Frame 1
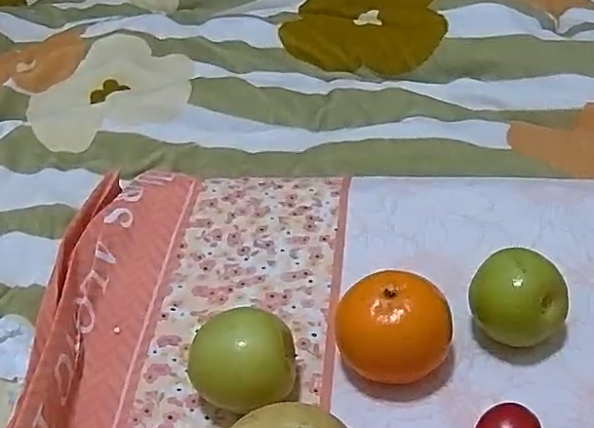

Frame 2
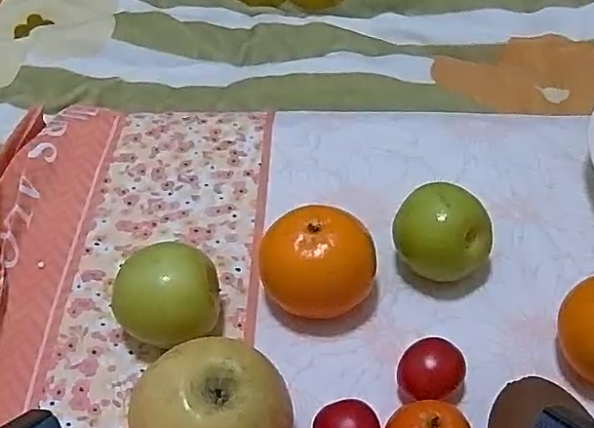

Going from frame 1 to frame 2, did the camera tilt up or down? down
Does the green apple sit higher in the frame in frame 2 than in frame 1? yes
